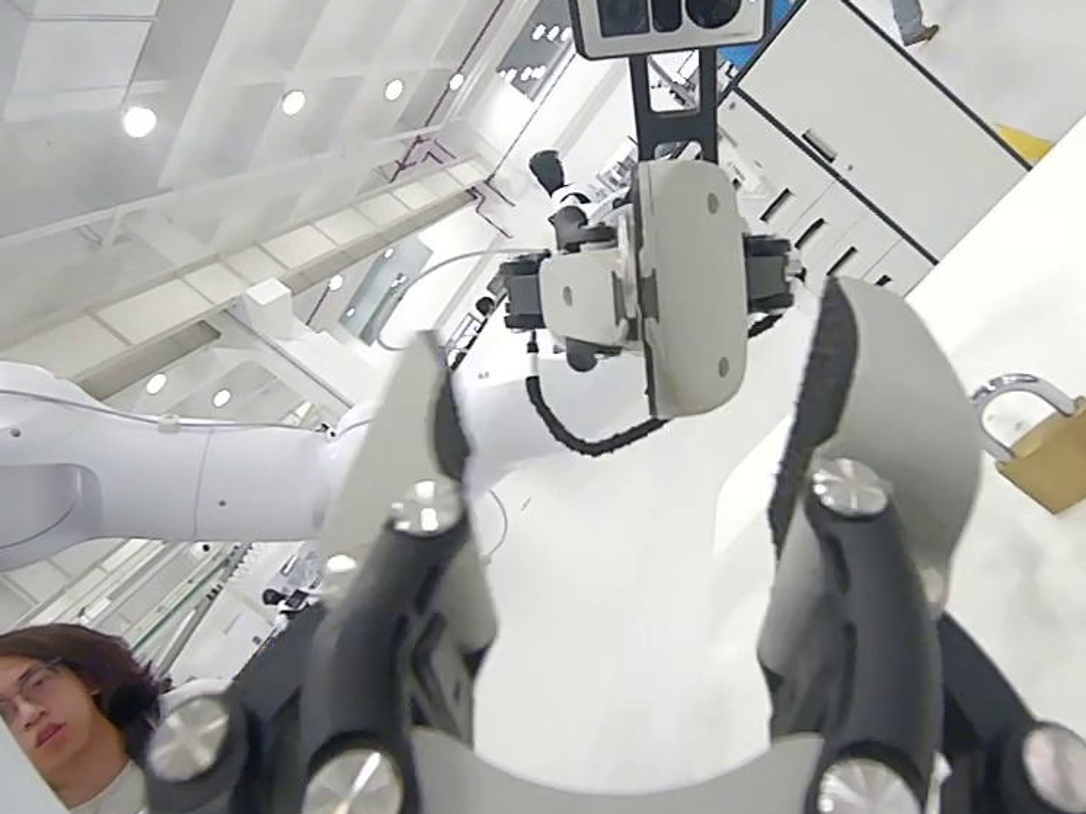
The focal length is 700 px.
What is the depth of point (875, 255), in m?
2.215
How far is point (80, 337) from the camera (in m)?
4.429
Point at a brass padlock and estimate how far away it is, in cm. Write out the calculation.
Pixel: (1079, 446)
Edge pixels: (1010, 481), (1078, 398)
Span in the image = sqrt((1078 - 1010)^2 + (481 - 398)^2) = 107 px
Real span: about 4.2 cm
Distance = focal length * real span / span in the image = 700 * 4.2 / 107 = 27.5 cm
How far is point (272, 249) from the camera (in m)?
5.539
